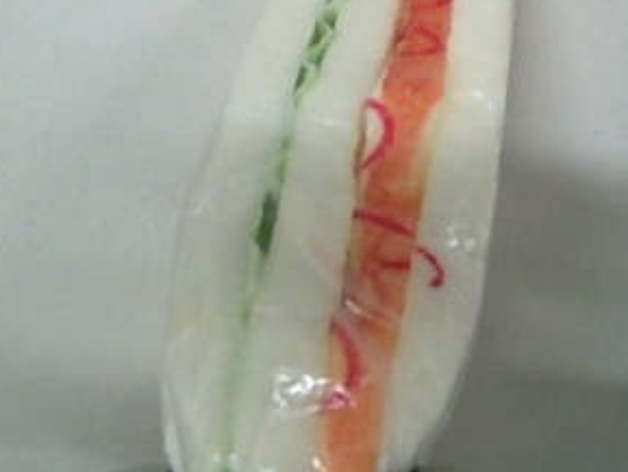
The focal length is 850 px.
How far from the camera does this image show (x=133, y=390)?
0.786ft

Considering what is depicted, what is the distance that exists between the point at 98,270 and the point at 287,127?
0.097 meters

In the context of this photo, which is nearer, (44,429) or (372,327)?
(372,327)

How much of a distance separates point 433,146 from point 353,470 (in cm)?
5.8

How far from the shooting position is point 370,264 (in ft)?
0.452

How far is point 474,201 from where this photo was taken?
0.477 ft

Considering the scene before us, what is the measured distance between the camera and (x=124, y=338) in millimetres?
236

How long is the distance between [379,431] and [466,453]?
0.372 ft

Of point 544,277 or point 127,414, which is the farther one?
point 127,414

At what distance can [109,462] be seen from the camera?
0.246m

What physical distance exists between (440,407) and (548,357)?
9.8 centimetres

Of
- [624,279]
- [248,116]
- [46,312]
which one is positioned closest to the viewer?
[248,116]

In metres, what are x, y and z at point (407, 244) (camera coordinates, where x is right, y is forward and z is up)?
(0.016, 0.140, -0.001)

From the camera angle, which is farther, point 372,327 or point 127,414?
point 127,414

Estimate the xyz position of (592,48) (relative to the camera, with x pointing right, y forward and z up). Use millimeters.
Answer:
(67, 197, 45)

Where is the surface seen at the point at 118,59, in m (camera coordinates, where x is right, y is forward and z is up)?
(-0.050, 0.216, 0.045)

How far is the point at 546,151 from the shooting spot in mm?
205

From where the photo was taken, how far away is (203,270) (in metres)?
0.146

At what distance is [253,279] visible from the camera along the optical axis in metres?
0.141

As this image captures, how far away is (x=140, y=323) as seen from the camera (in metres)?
0.234

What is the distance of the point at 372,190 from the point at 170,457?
0.053 meters

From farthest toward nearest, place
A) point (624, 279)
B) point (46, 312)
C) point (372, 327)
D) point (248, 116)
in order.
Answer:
point (46, 312) → point (624, 279) → point (248, 116) → point (372, 327)

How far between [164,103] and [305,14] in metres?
0.057
